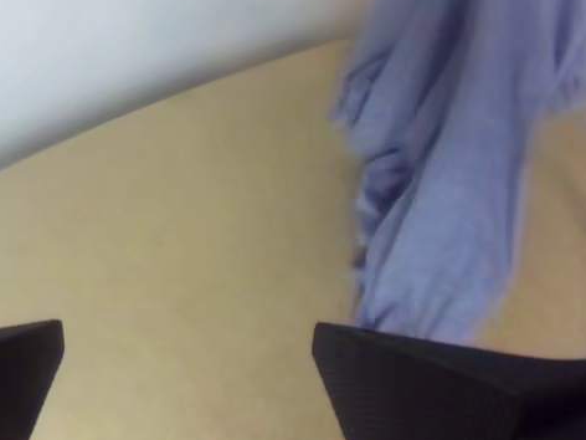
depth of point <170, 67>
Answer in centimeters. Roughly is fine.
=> About 76 cm from the camera.
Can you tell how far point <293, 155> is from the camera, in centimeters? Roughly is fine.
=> Roughly 52 cm.
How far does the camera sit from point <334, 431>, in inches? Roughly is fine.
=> The camera is 13 in from point <334, 431>.
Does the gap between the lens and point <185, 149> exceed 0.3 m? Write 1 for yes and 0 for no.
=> 1
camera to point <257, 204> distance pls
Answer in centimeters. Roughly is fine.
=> It's about 47 cm away.
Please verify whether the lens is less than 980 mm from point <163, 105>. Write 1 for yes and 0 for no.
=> 1
